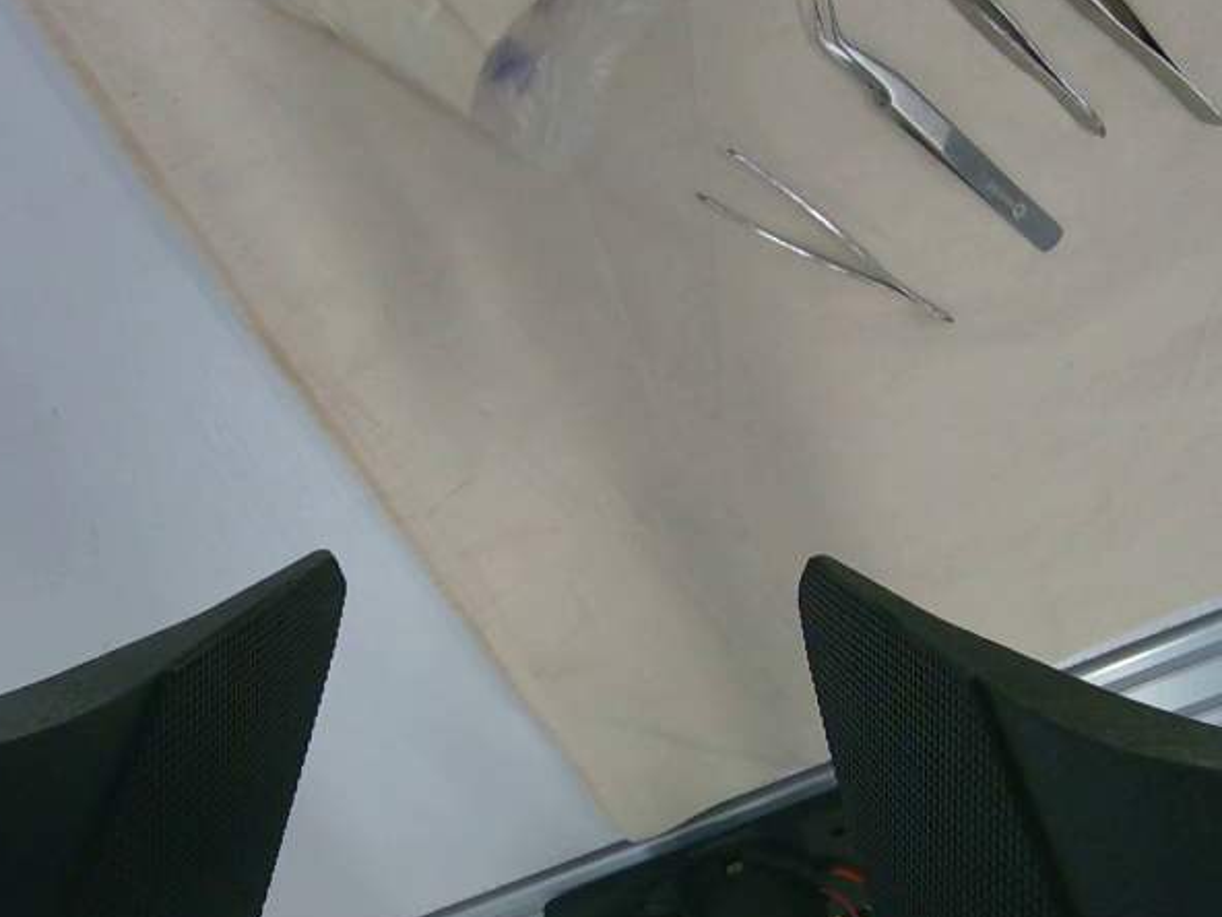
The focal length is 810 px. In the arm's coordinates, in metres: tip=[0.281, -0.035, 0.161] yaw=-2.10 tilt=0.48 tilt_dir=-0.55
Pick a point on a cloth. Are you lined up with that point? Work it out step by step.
Cloth: pixel (614, 409)
Going straight down, the gripper lands at: (567, 361)
Error right in the picture ≈ 0.016 m
Error up in the picture ≈ -0.018 m
Picture right, in the arm's axes = (cos(yaw), sin(yaw)) = (cos(-2.10), sin(-2.10)) = (-0.505, -0.863)
Picture up, in the arm's axes = (-sin(yaw), cos(yaw)) = (0.863, -0.505)
Move = error right × picture right + error up × picture up = 0.016 × (-0.505, -0.863) + (-0.018) × (0.863, -0.505) = (-0.024, -0.005) m
New position = tip + move = (0.281, -0.035) + (-0.024, -0.005) = (0.257, -0.040) m
Distance to move = √((-0.024)² + (-0.005)²) = 0.025 m
Lined up (within 0.02 m)? 0.025 ≥ 0.02, so no
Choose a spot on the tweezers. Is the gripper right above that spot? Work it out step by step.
Tweezers: pixel (876, 275)
Going straight down, the gripper lands at: (567, 361)
Error right in the picture ≈ 0.106 m
Error up in the picture ≈ 0.031 m
Picture right, in the arm's axes = (cos(yaw), sin(yaw)) = (cos(-2.10), sin(-2.10)) = (-0.505, -0.863)
Picture up, in the arm's axes = (-sin(yaw), cos(yaw)) = (0.863, -0.505)
Move = error right × picture right + error up × picture up = 0.106 × (-0.505, -0.863) + 0.031 × (0.863, -0.505) = (-0.027, -0.107) m
New position = tip + move = (0.281, -0.035) + (-0.027, -0.107) = (0.254, -0.142) m
Distance to move = √((-0.027)² + (-0.107)²) = 0.110 m
Lined up (within 0.02 m)? 0.110 ≥ 0.02, so no
